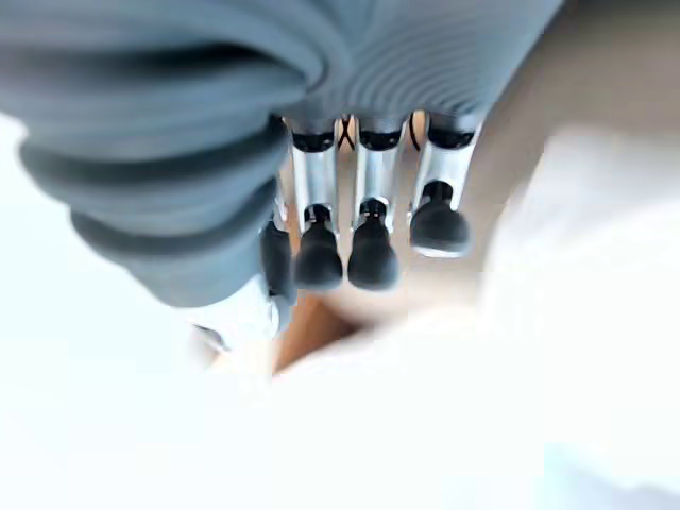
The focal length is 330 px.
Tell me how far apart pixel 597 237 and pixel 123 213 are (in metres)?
0.339

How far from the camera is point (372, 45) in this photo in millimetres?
63

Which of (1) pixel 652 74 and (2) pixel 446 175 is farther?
(1) pixel 652 74

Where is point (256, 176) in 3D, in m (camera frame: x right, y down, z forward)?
(-0.014, -0.019, 0.068)

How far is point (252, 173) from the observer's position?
0.066 m

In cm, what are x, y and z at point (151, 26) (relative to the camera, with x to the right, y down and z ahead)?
(-2.1, -3.0, 4.2)

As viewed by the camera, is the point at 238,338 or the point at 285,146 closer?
the point at 285,146

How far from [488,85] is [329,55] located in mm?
45

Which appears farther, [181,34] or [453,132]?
[453,132]

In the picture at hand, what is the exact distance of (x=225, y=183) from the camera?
0.062 metres

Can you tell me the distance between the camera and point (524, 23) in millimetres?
62

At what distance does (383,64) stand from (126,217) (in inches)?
2.36

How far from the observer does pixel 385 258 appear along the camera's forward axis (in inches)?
5.07

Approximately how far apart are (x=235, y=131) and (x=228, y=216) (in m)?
0.018

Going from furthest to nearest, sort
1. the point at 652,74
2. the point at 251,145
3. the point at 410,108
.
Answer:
the point at 652,74 → the point at 410,108 → the point at 251,145

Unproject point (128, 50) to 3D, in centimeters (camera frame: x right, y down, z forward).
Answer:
(-2.6, -2.9, 4.4)

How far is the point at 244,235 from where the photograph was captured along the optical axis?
0.076 m

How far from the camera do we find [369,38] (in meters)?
0.062

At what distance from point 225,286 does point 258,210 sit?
2.2cm

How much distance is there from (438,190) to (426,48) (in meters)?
0.067

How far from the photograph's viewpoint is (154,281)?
0.078 m

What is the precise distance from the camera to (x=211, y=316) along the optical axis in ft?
0.312

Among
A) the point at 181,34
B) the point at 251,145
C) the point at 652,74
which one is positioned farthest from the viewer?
the point at 652,74
